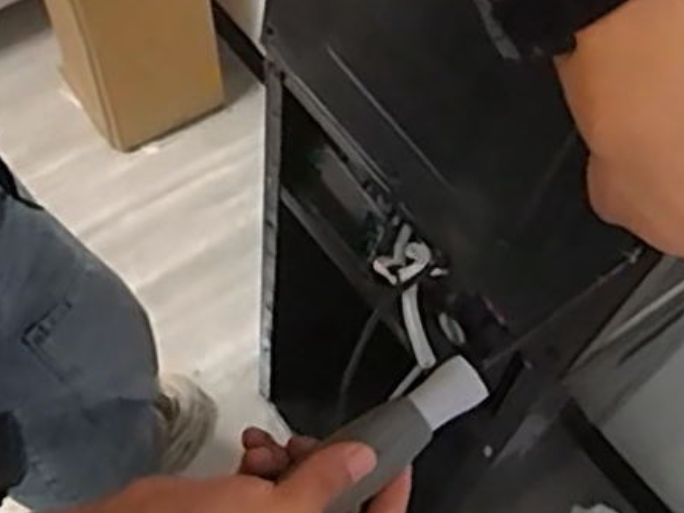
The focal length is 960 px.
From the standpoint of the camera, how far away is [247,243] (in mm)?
1455

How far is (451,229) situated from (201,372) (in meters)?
0.797

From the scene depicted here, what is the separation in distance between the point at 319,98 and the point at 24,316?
266 millimetres

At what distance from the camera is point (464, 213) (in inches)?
23.39

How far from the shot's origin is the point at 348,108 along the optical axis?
0.653 m

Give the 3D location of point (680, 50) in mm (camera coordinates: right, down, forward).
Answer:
(119, -73, 345)

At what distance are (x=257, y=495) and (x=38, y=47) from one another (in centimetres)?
131.6

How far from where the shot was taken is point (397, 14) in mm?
572

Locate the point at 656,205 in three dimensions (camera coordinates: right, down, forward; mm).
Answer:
(123, -20, 385)

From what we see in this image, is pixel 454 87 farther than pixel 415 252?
No

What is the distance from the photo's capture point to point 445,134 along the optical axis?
1.910ft

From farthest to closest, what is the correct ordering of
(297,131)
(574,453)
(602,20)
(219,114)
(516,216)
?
1. (219,114)
2. (574,453)
3. (297,131)
4. (516,216)
5. (602,20)

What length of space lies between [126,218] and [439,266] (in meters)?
0.901

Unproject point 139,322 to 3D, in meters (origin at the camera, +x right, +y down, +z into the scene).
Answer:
(-0.181, 0.059, 0.843)

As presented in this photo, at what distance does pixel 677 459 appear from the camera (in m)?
1.117

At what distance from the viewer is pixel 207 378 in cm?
134.1

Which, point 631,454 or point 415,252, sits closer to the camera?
point 415,252

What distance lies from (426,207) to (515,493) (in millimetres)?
793

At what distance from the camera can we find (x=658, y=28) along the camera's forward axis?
33.6 cm

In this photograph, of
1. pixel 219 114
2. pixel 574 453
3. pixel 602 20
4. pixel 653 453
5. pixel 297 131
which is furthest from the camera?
pixel 219 114

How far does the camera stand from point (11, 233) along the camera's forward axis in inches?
25.85

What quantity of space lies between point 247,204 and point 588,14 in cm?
117.7

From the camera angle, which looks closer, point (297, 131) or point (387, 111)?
point (387, 111)
